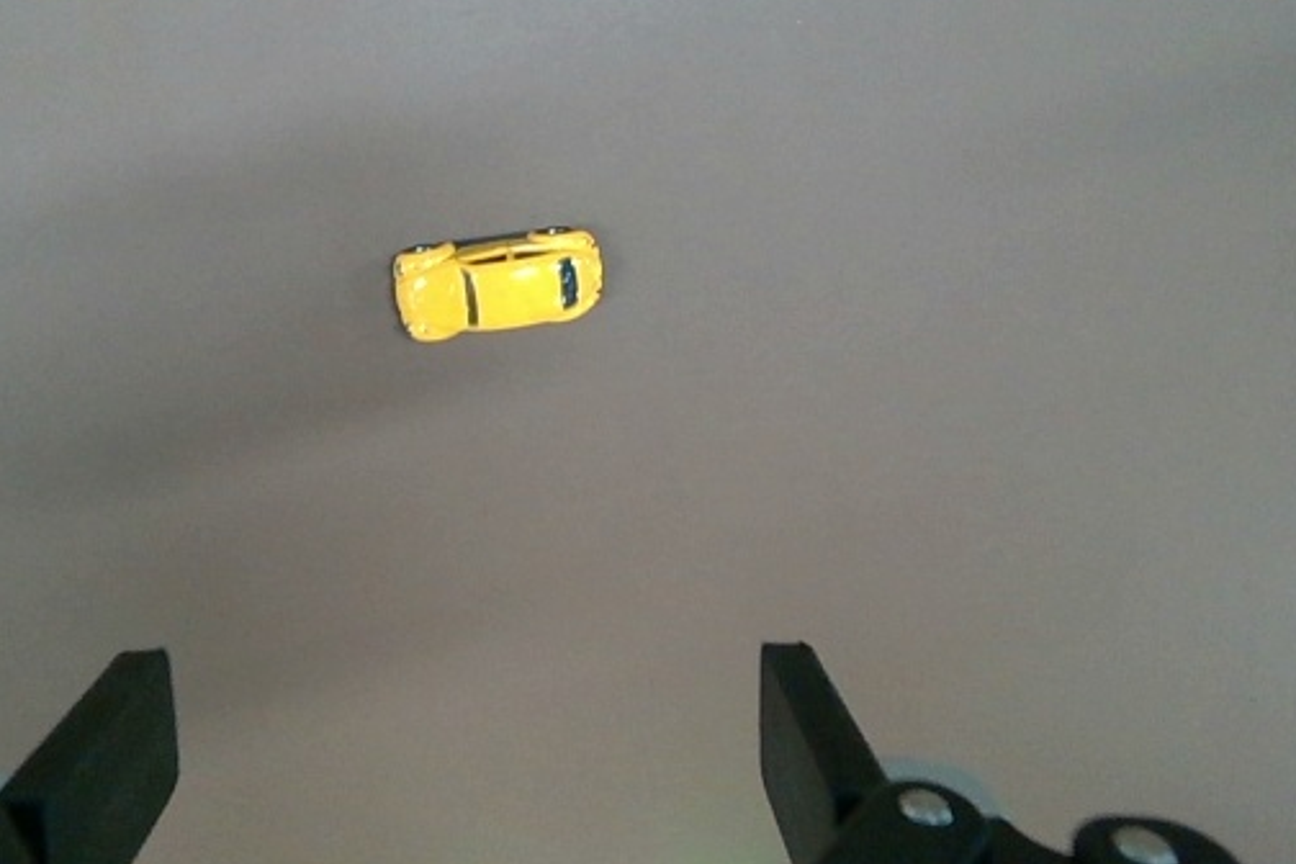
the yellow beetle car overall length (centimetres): 10.7
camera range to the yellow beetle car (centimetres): 50.4
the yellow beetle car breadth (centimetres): 4.7
